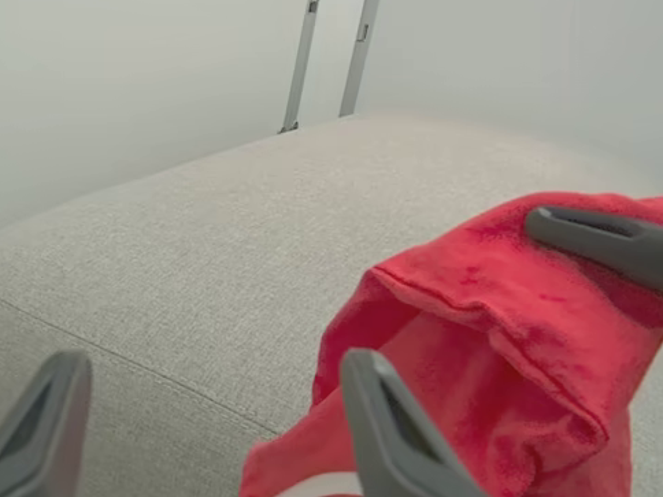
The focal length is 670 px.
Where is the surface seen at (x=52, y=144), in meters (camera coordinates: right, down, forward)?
(-0.380, -0.144, 0.881)

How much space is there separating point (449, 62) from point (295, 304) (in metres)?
1.099

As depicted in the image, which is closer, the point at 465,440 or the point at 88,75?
the point at 465,440

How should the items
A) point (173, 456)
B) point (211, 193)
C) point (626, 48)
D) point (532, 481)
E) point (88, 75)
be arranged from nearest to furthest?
point (532, 481) < point (173, 456) < point (211, 193) < point (88, 75) < point (626, 48)

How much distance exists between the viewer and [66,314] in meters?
0.414

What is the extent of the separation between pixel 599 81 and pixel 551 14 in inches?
5.92

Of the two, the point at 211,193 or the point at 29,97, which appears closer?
the point at 211,193

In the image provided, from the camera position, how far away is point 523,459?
180 mm

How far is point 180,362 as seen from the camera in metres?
0.386

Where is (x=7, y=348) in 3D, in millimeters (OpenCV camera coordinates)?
(-213, 64, 409)

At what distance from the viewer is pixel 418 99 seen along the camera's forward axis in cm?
148.0

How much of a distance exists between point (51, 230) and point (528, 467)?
42.2cm

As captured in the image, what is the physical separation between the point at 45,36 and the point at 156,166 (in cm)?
35.9

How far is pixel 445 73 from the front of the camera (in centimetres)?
143.9

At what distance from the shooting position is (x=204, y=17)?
1.141m

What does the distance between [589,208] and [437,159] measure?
24.64 inches

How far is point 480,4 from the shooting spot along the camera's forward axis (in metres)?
1.373

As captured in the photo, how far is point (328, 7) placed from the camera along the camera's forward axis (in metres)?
1.497

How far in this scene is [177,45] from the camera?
1.091 metres

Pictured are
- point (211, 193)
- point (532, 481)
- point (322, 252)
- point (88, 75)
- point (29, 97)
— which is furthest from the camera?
point (88, 75)

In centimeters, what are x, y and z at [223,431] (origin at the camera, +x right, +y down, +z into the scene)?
(-6.0, 10.2, 36.0)

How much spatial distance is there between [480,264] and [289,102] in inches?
56.29

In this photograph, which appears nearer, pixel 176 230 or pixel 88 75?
pixel 176 230
